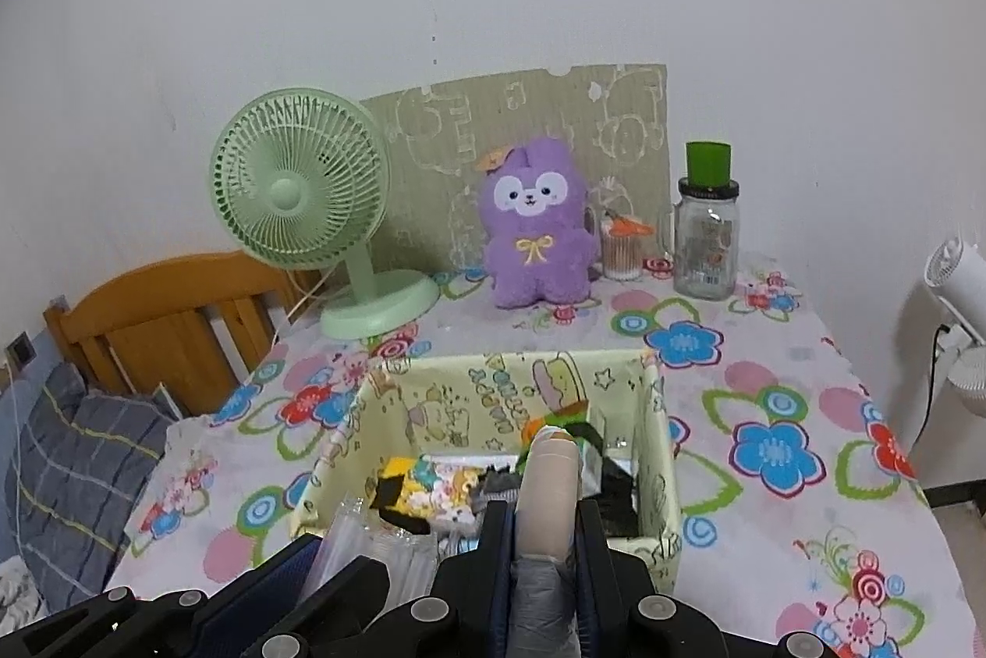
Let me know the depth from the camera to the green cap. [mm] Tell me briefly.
I'd say 457 millimeters.

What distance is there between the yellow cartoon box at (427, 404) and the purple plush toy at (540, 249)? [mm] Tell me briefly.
The distance is about 280 millimeters.

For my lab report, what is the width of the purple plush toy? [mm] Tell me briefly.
About 120 millimeters, judging by the image.

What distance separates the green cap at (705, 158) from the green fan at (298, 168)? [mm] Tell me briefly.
Roughly 429 millimeters.

